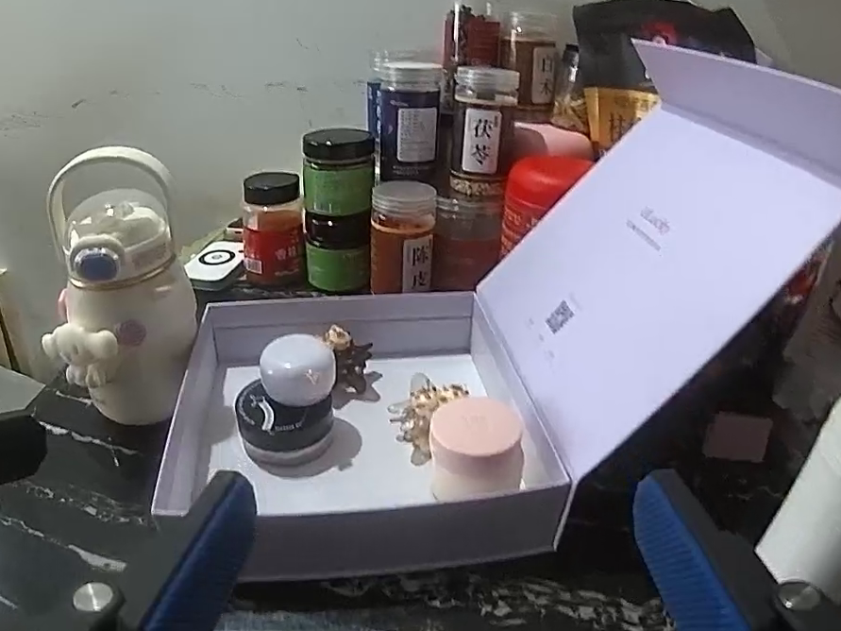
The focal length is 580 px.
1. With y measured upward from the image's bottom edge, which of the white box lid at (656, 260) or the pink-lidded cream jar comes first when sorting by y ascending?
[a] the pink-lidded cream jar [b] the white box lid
[a] the pink-lidded cream jar
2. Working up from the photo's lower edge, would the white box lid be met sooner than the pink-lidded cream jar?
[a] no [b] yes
[a] no
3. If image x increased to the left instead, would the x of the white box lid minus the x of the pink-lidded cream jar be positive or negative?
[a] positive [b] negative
[b] negative
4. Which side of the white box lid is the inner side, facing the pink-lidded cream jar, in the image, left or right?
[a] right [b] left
[b] left
